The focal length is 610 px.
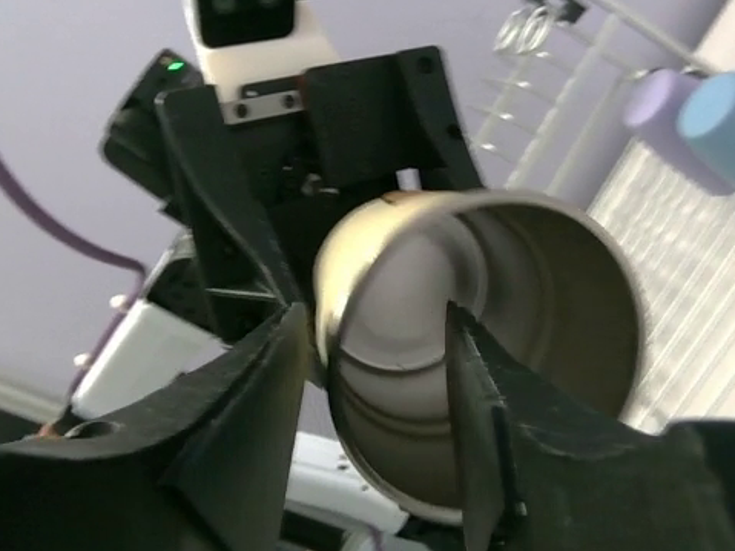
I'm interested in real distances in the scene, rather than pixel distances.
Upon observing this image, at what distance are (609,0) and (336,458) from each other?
1.506ft

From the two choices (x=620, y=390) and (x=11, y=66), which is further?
(x=11, y=66)

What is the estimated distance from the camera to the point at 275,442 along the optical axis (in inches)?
4.57

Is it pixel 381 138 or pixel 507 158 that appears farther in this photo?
pixel 507 158

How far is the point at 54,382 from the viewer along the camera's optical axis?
81.6 cm

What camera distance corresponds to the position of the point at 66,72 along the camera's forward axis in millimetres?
687

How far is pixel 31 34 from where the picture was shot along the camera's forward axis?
671mm

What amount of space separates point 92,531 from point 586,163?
0.781 meters

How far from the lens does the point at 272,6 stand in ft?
0.795

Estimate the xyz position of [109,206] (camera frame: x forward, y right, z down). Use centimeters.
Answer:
(74.1, -31.2, -8.4)

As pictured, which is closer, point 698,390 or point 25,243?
point 698,390

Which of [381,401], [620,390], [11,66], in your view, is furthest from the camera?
[11,66]

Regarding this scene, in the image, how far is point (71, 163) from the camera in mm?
721

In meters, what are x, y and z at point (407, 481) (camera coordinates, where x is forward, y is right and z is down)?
(0.148, 0.010, 0.050)

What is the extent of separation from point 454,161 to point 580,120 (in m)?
0.601

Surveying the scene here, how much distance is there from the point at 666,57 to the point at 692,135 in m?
0.413

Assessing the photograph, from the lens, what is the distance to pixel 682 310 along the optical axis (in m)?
0.550

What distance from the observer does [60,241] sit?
2.465 ft

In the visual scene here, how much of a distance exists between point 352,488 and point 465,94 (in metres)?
0.478

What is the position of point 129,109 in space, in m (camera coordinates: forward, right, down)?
(0.292, -0.115, -0.080)

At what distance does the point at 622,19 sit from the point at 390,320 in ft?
1.348

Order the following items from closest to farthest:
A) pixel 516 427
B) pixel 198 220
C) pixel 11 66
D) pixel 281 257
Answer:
1. pixel 516 427
2. pixel 281 257
3. pixel 198 220
4. pixel 11 66

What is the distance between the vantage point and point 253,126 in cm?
25.3
